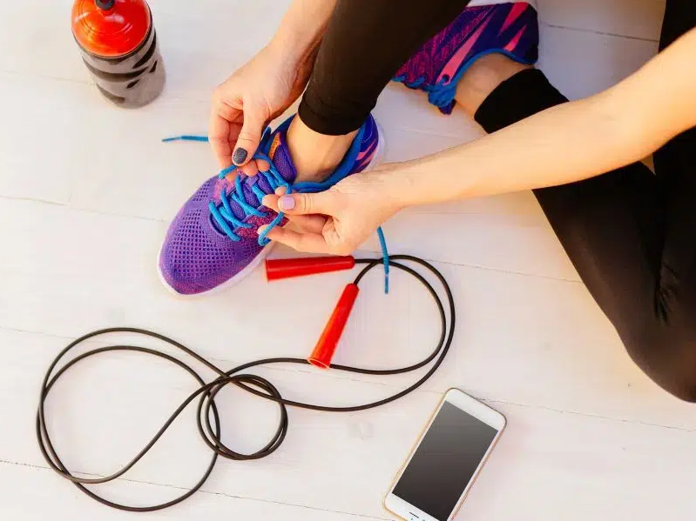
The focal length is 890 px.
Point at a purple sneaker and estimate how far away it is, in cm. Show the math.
Pixel: (240, 212)
Endpoints: (162, 277), (371, 118)
Apparent span = √((371 − 162)² + (277 − 118)²) = 263 px
Real span ≈ 26.2 cm
Depth = focal length × real span / apparent span = 890 × 26.2 / 263 = 88.7 cm
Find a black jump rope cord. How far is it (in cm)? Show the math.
Pixel: (240, 380)
Endpoints: (42, 446), (453, 324)
Apparent span = √((453 − 42)² + (446 − 324)²) = 429 px
Real span ≈ 42.8 cm
Depth = focal length × real span / apparent span = 890 × 42.8 / 429 = 88.8 cm
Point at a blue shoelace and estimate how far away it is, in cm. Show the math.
Pixel: (260, 210)
Endpoints: (161, 140), (388, 270)
Apparent span = √((388 − 161)² + (270 − 140)²) = 262 px
Real span ≈ 25.5 cm
Depth = focal length × real span / apparent span = 890 × 25.5 / 262 = 86.6 cm
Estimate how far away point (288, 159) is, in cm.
83.7
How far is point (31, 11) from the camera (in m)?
0.968
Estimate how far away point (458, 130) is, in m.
0.978
